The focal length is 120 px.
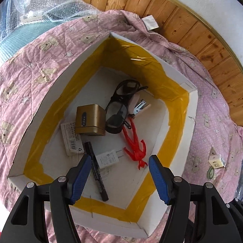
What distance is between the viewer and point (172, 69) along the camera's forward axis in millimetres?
202

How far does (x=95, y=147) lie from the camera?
0.232 m

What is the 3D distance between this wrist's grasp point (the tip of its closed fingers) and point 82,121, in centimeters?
10.1

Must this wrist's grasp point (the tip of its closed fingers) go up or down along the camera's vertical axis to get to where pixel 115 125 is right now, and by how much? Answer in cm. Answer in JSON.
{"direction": "up", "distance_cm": 3.2}

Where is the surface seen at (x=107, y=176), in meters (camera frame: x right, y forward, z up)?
(-0.030, 0.226, -0.119)

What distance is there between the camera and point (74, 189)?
6.4 cm

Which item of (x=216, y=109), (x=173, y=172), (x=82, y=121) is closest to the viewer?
(x=173, y=172)

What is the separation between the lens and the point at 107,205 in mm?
194

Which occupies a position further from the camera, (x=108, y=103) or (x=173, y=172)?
(x=108, y=103)

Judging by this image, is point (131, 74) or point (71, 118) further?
point (131, 74)

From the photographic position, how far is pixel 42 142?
0.545 feet

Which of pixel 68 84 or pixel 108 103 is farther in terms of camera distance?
pixel 108 103

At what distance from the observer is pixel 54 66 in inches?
9.77

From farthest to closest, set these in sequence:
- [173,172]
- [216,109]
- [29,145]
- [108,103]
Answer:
[216,109], [108,103], [173,172], [29,145]

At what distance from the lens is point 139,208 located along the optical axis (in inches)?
6.80

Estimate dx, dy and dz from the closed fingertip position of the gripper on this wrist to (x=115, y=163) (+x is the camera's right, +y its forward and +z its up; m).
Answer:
(-0.010, 0.108, -0.050)

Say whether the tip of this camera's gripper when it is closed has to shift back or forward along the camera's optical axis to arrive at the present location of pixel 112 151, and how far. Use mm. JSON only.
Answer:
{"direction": "forward", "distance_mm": 94}

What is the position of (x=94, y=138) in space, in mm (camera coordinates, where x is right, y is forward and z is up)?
(-57, 235, -35)

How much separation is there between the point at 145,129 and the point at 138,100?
0.242 ft

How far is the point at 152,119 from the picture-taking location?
0.285 metres

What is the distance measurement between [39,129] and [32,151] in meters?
0.038

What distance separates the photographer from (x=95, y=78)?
0.262m

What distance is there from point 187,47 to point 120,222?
587 mm

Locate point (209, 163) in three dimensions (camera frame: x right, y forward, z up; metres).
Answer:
(0.335, 0.316, -0.154)

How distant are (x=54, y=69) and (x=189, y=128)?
0.342 metres

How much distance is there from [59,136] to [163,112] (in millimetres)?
264

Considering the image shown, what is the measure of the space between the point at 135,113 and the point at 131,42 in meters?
0.155
